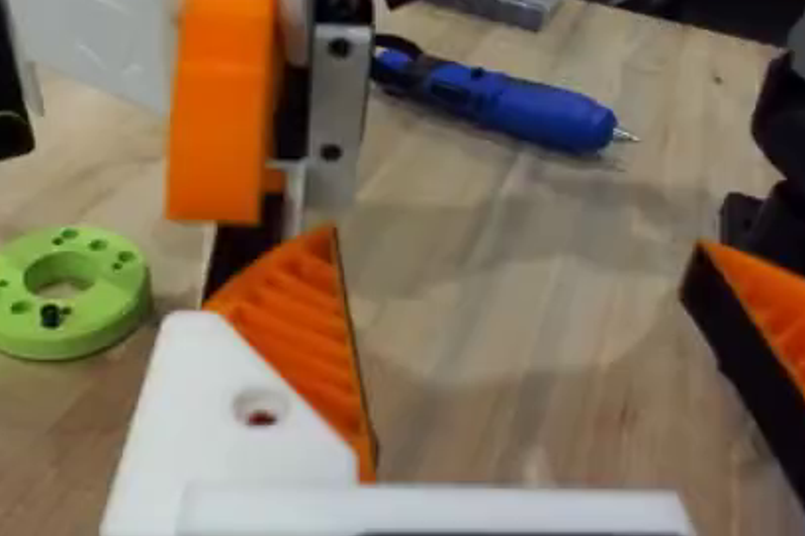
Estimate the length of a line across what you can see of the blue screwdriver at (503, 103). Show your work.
Real span: about 4.2 cm
Edge pixels: (496, 128), (511, 77)
Span in the image = sqrt((511 - 496)^2 + (128 - 77)^2) = 53 px
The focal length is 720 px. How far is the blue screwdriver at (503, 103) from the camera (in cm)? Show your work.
Distance from the camera = focal length * real span / span in the image = 720 * 4.2 / 53 = 57.1 cm
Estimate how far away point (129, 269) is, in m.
0.386
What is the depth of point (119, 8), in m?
0.256
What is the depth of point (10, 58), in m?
0.294
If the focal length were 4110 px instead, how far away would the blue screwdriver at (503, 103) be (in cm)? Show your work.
Distance from the camera = focal length * real span / span in the image = 4110 * 4.2 / 53 = 325.7 cm
